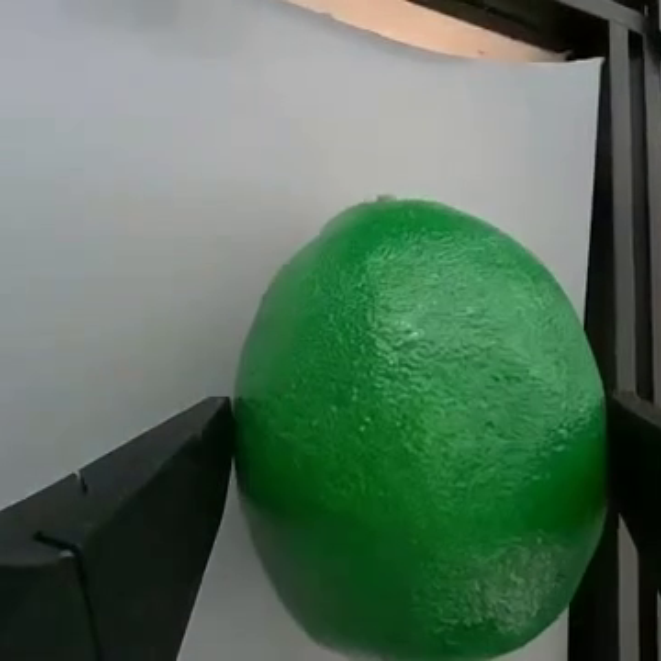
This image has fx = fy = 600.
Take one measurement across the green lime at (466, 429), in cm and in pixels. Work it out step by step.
True size ~ 6.0 cm
Edge pixels: (235, 429), (604, 429)
Size in the image = 604 - 235 = 369 px
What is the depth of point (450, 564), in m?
0.08
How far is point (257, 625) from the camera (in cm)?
13.9
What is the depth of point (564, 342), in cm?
9.8
